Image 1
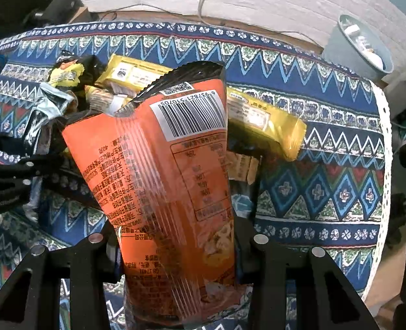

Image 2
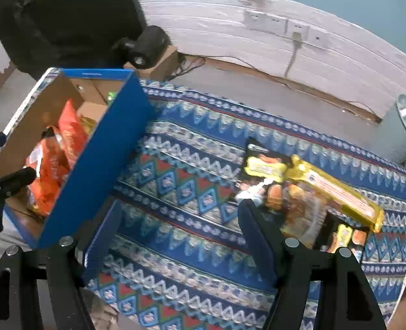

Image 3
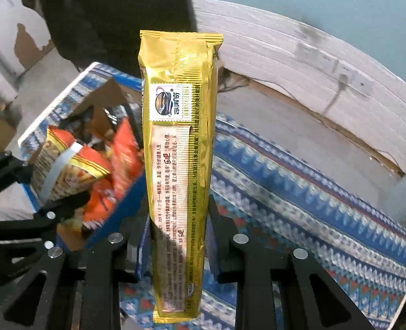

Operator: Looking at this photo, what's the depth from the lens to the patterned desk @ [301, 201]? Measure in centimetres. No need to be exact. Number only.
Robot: 33
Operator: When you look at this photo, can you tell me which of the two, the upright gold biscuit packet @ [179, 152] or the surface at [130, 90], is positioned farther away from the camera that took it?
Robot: surface at [130, 90]
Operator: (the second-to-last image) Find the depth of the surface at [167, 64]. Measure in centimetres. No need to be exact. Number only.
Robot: 87
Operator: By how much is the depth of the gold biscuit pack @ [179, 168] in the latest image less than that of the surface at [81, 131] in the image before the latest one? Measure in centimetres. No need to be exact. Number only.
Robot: 15
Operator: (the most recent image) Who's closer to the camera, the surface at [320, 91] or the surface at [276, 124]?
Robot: surface at [320, 91]
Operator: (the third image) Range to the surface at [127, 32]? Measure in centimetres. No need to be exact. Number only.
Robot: 58
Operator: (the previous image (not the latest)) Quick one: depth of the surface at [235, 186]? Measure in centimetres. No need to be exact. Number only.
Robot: 32
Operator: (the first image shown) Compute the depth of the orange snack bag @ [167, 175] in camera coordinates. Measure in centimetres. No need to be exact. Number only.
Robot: 7
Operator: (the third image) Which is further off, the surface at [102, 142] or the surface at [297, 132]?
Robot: surface at [297, 132]
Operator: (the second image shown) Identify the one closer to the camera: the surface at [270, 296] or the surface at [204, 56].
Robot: surface at [270, 296]
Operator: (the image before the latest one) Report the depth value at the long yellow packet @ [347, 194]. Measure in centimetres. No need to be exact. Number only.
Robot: 26
